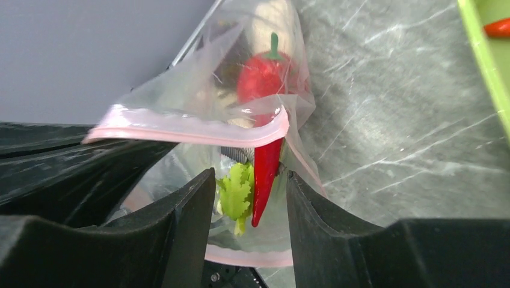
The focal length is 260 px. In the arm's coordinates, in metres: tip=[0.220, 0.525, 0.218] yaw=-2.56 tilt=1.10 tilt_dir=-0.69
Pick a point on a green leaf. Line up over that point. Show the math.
Green leaf: at (236, 192)
Going straight down, the gripper lands at: (337, 179)
Offset right in the image ≈ -0.076 m
Offset up in the image ≈ -0.014 m
Image right, in the arm's axes = (cos(yaw), sin(yaw)) = (cos(-2.56), sin(-2.56)) = (-0.836, -0.549)
Image up, in the arm's axes = (-sin(yaw), cos(yaw)) = (0.549, -0.836)
Move = offset right × image right + offset up × image up = -0.076 × (-0.836, -0.549) + (-0.014) × (0.549, -0.836) = (0.056, 0.053) m
New position = tip + move = (0.220, 0.525) + (0.056, 0.053) = (0.276, 0.578) m
Distance to move = √(0.056² + 0.053²) = 0.077 m
Lined up before the move (within 0.02 m)? 0.077 ≥ 0.02, so no
